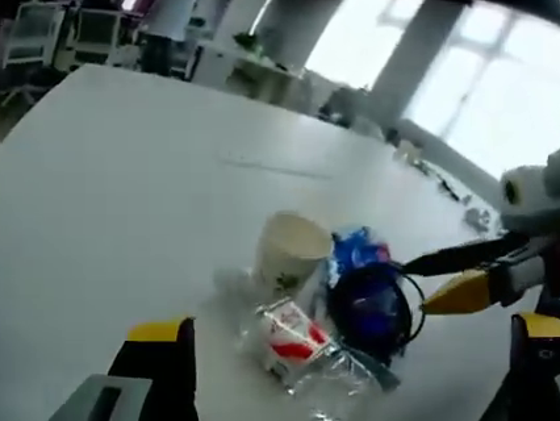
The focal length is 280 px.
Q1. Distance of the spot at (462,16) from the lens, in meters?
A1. approximately 2.05 metres

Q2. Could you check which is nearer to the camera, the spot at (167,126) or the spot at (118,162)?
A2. the spot at (118,162)

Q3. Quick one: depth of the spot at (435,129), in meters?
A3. approximately 2.42 metres

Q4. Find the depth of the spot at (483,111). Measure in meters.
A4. approximately 1.99 metres

